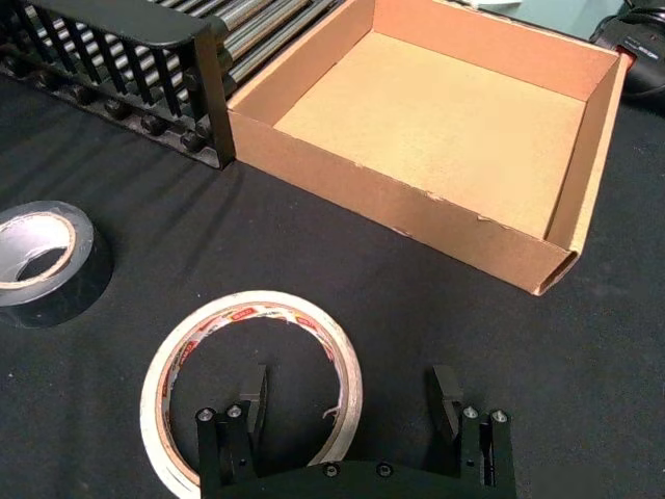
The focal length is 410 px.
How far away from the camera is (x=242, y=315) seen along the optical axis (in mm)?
199

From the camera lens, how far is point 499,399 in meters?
0.183

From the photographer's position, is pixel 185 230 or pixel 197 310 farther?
pixel 185 230

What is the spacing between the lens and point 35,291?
177 mm

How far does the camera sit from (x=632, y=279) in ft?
0.734

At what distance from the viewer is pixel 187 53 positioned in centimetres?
19.6

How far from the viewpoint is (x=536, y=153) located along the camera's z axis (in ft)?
0.916

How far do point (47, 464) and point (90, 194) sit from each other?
0.147 meters

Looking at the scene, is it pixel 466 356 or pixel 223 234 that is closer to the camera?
pixel 466 356

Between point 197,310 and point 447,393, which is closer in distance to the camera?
point 447,393

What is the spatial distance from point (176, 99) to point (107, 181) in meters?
0.065

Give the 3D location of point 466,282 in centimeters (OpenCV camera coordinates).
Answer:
(7.0, 1.4, 21.8)

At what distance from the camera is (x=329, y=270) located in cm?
21.8

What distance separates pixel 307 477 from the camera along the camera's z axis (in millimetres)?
117

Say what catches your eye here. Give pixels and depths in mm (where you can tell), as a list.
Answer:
- silver tape (41, 266)
- white tape (249, 313): 200 mm

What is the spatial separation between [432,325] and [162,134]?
20.8cm

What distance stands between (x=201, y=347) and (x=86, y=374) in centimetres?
5.0

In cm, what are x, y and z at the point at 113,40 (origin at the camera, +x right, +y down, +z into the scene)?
(-16.7, -16.3, 30.6)
